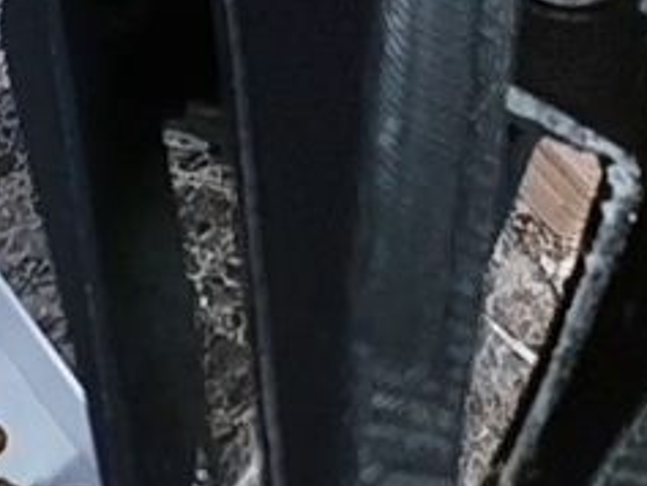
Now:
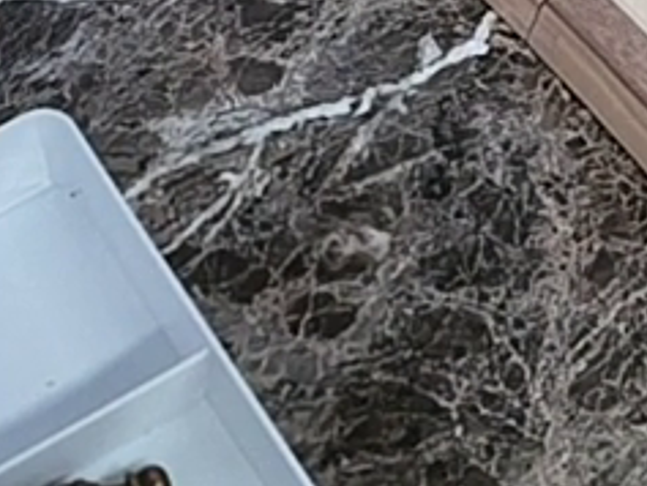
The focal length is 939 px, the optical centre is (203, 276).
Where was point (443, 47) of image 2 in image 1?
out of view
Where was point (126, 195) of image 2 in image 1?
out of view
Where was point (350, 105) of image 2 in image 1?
hidden
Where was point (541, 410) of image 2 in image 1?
hidden
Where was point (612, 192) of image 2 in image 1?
hidden
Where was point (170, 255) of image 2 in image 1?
out of view
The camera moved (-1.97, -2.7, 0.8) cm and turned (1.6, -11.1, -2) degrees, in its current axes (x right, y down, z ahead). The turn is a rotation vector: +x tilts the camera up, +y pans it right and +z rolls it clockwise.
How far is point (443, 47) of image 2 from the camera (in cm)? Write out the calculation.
Match in image 1: out of view, so can't triangulate
Estimated depth: about 30.0 cm
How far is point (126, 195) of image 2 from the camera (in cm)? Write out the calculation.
Match in image 1: out of view, so can't triangulate
Estimated depth: about 27.7 cm
